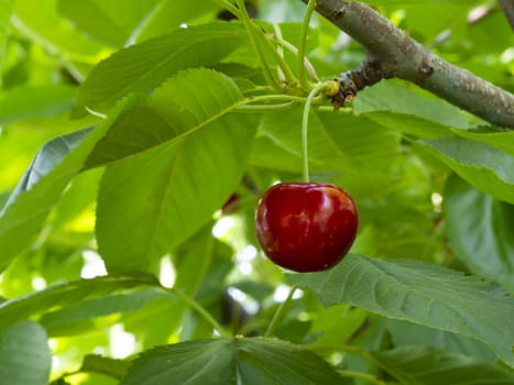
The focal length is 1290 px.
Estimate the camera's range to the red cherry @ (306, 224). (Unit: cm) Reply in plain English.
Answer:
The range from the camera to the red cherry @ (306, 224) is 30.2 centimeters.
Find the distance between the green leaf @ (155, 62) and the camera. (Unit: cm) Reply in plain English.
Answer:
The camera's distance to the green leaf @ (155, 62) comes out to 33.3 centimeters.
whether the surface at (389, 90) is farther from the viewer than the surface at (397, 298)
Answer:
yes
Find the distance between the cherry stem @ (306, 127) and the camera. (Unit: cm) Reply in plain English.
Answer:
From the lens, the cherry stem @ (306, 127) is about 31.1 centimeters away.
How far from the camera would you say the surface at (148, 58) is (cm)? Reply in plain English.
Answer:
The depth of the surface at (148, 58) is 33.1 centimeters.
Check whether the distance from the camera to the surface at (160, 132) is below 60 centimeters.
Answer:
yes
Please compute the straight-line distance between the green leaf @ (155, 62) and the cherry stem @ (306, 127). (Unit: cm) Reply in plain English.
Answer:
Between the green leaf @ (155, 62) and the cherry stem @ (306, 127), the distance is 4.7 centimeters.
